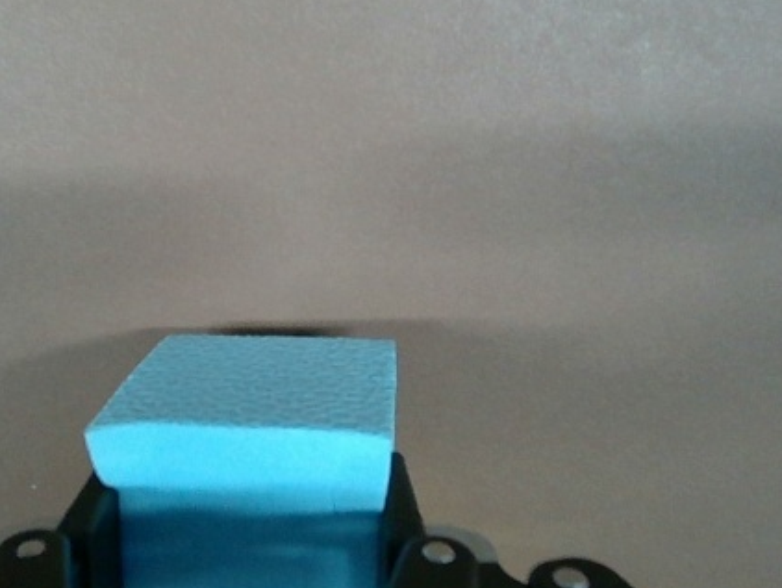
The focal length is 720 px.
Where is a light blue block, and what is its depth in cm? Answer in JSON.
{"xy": [241, 447], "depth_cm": 12.9}
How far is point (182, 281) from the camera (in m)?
0.205
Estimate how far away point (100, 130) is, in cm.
19.7
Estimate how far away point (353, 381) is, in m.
0.152
